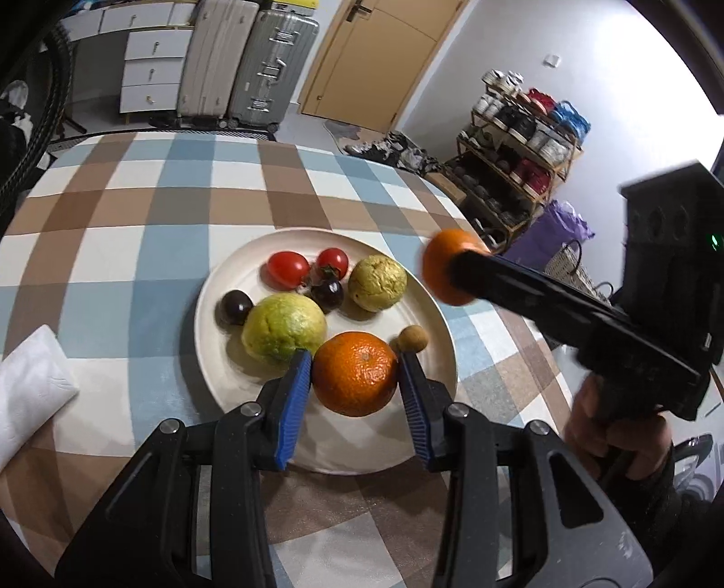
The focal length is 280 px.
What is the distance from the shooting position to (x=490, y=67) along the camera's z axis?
1.591m

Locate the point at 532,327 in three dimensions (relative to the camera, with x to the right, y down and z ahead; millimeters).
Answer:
(304, 73, 404)

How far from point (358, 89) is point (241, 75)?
123.7cm

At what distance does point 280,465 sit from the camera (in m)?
0.064

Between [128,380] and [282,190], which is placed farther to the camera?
[282,190]

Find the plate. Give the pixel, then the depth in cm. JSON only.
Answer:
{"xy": [435, 312], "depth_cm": 27.5}

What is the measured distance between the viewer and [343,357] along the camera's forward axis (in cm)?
13.1

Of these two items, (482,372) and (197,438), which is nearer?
(197,438)

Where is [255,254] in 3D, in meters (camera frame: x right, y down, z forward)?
(-0.088, -0.027, 0.236)

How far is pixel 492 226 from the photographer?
1.653 m

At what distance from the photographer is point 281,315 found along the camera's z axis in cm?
16.9

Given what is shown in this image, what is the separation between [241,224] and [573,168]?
1.991 m

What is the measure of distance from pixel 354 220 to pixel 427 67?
2645 millimetres

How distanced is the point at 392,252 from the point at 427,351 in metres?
0.149

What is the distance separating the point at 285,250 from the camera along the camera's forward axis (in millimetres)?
259

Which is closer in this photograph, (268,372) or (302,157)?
(268,372)

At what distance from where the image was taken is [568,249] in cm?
97.2

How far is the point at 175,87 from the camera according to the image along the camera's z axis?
3.500 ft
